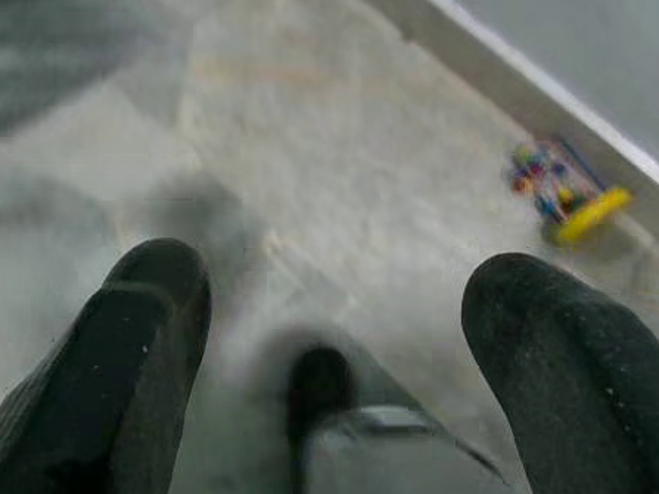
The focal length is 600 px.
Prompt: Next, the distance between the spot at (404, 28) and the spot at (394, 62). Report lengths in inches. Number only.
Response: 1.7

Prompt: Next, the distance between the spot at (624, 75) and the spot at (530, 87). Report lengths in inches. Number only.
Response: 4.2

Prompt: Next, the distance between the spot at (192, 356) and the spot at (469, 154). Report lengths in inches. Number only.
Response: 26.2

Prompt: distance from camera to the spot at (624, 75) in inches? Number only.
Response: 22.4

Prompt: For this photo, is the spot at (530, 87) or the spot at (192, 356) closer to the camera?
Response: spot at (192, 356)

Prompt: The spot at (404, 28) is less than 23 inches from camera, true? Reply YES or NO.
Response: NO

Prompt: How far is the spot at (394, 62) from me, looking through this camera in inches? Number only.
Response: 28.6

